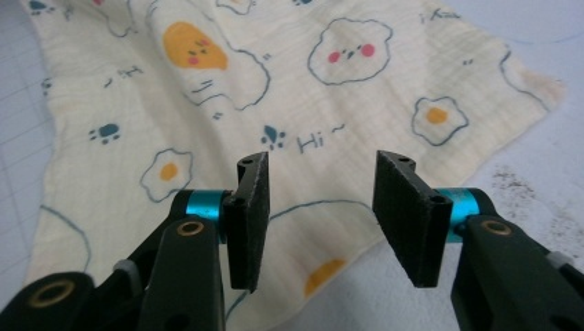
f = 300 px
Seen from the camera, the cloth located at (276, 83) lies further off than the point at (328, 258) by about 5 centimetres.
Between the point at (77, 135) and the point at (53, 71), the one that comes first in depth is the point at (77, 135).
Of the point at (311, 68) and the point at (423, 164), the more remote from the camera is the point at (311, 68).
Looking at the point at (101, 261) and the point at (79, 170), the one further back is the point at (79, 170).
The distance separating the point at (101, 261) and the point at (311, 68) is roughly 15 centimetres.
